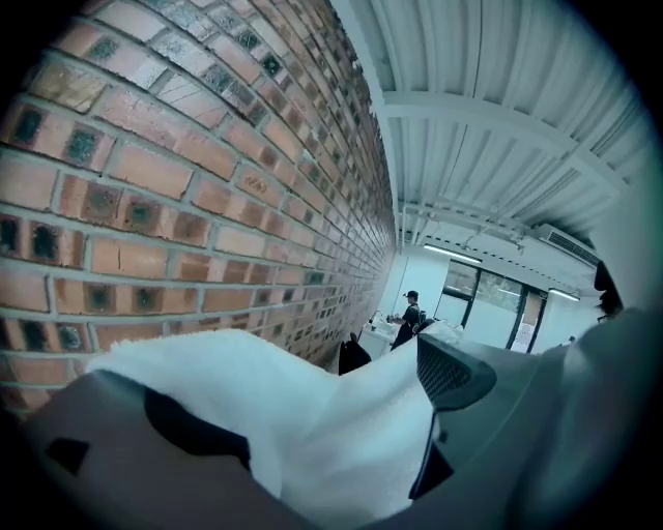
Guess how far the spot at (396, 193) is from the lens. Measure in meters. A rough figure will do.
Somewhere near 1.71 meters.
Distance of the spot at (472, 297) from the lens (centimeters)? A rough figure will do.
The depth is 316 centimeters.
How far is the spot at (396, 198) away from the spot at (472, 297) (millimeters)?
About 3631 millimeters.
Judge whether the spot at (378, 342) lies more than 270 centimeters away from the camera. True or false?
false
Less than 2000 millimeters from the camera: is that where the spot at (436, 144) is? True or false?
true
